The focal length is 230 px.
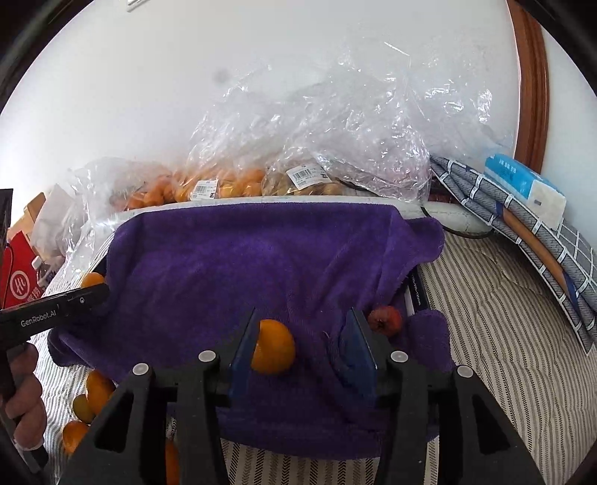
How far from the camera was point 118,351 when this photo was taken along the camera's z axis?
142mm

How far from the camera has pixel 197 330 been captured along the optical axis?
0.162 metres

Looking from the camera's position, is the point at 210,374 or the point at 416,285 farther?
the point at 416,285

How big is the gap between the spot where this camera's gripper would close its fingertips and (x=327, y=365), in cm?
3.7

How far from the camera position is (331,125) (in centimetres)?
28.4

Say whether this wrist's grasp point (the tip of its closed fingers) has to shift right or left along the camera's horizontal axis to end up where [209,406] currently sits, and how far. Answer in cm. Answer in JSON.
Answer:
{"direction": "left", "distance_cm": 3.0}

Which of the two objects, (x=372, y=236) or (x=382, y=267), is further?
(x=372, y=236)

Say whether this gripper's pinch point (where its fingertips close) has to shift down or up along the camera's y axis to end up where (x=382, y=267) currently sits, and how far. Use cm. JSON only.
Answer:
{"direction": "up", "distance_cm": 2.5}

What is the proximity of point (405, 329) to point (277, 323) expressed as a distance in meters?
0.084

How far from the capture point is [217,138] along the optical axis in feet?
1.095

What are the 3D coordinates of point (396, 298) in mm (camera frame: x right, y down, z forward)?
(69, 33, 157)

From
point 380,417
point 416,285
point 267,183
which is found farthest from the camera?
point 267,183

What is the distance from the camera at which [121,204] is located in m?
0.293

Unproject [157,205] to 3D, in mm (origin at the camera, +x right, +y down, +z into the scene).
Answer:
(-252, -85, 336)

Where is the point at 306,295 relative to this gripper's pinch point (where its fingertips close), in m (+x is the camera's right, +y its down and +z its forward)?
(0.002, -0.004, 0.049)

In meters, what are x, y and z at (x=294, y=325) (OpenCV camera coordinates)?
(-0.005, 0.051, 0.157)

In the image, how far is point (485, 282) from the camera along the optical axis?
0.580ft

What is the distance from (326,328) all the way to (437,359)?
0.255 feet

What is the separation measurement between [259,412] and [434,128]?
0.939 ft

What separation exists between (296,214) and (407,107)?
17.5cm

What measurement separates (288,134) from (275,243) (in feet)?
0.617

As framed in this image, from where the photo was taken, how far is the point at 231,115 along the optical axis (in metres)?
0.317

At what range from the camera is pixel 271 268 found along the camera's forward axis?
204mm

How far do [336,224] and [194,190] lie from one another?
0.241 metres

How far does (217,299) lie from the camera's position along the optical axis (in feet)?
0.609

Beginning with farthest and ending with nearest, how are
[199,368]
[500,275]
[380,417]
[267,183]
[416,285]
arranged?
[267,183], [500,275], [416,285], [380,417], [199,368]
